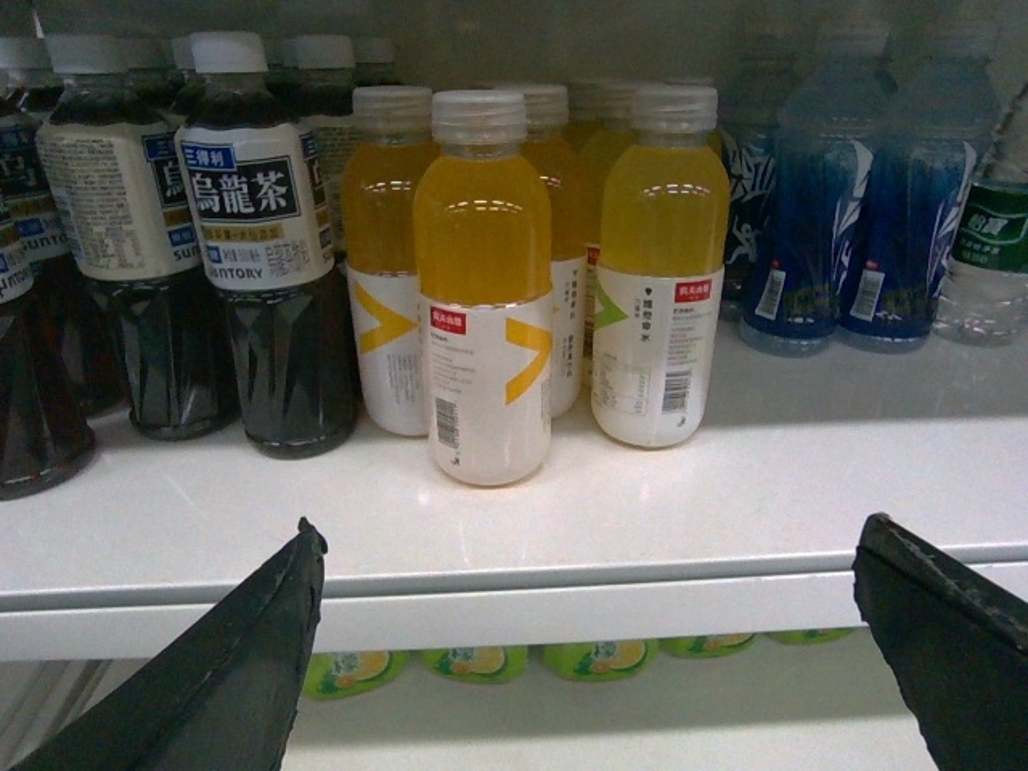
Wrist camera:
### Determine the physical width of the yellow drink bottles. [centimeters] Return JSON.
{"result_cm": 6}

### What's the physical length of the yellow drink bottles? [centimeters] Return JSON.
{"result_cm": 18}

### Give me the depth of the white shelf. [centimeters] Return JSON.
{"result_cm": 29}

